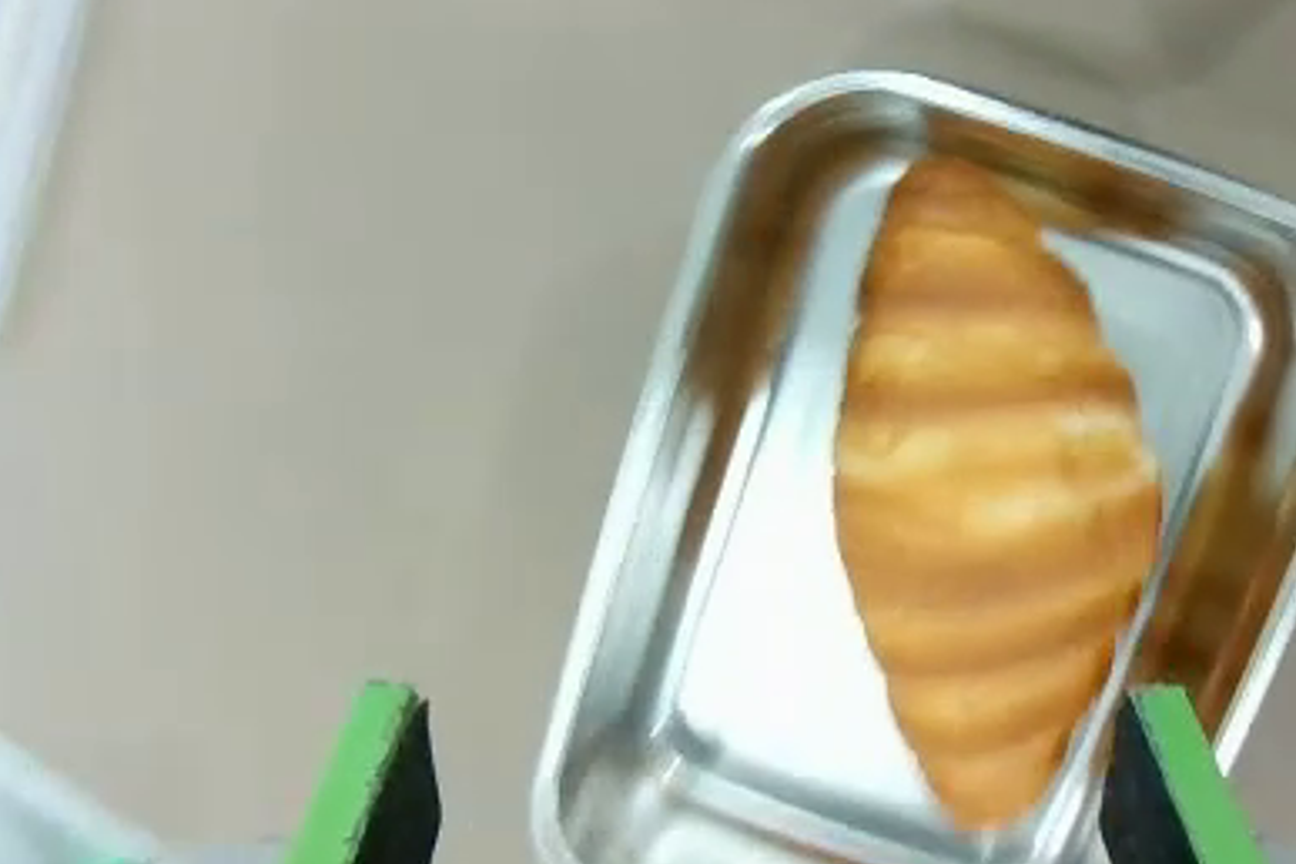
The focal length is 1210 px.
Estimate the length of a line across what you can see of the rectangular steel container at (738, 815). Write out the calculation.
Real size ≈ 13.0 cm
Edge pixels: (623, 462), (1270, 669)
Apparent size = √((1270 − 623)² + (669 − 462)²) = 679 px
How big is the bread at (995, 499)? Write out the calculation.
Real size ≈ 12.6 cm
Edge pixels: (902, 179), (1067, 745)
Apparent size = √((1067 − 902)² + (745 − 179)²) = 590 px
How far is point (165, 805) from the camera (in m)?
0.327
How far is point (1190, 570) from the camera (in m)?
0.252
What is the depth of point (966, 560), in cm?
22.9
